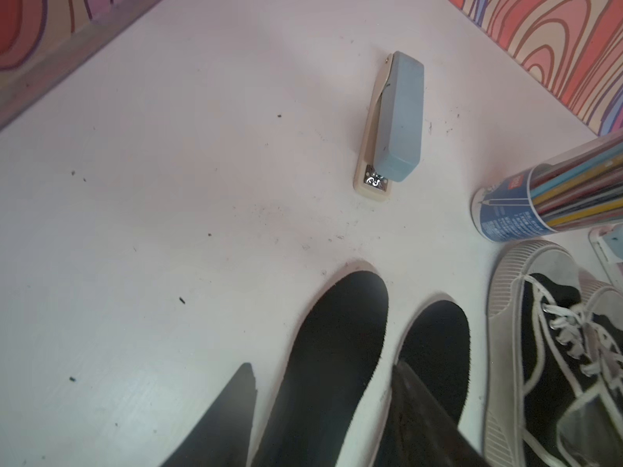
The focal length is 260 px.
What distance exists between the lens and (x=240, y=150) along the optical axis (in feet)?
0.838

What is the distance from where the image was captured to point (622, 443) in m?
0.209

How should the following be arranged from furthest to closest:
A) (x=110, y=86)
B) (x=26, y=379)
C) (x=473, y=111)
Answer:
(x=473, y=111) → (x=110, y=86) → (x=26, y=379)

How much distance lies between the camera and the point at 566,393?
0.216 meters

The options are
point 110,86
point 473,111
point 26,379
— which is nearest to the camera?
point 26,379

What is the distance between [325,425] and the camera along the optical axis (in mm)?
224

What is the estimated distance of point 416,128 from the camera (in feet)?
0.780

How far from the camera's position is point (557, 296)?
0.887 ft

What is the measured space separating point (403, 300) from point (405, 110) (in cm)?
17.5

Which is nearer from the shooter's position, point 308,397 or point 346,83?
point 308,397

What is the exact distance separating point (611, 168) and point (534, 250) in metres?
0.117

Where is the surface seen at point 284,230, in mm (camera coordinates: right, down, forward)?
(-25, -3, 251)

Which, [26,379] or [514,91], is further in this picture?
[514,91]

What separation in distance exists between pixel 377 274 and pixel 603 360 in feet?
0.701

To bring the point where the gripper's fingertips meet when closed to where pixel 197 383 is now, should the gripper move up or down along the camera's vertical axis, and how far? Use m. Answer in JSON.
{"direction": "down", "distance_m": 0.061}

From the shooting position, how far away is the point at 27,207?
8.10 inches

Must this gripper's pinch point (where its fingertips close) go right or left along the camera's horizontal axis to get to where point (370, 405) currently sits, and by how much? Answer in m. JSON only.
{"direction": "right", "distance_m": 0.051}

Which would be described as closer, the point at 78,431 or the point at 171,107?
the point at 78,431

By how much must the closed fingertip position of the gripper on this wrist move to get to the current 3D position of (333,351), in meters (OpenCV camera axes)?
(0.017, 0.050, 0.141)

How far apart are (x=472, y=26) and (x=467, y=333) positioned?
16.44 inches

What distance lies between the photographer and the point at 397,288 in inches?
10.56

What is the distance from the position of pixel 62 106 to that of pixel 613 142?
0.447 metres

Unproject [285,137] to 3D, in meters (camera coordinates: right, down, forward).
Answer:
(-0.026, -0.092, 0.270)

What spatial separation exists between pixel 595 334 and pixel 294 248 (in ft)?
1.005

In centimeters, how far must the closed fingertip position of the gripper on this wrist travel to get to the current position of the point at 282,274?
15.0

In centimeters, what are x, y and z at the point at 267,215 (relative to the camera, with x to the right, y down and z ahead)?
(-4.1, -1.6, 25.0)

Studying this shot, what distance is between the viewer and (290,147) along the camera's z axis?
0.269 meters
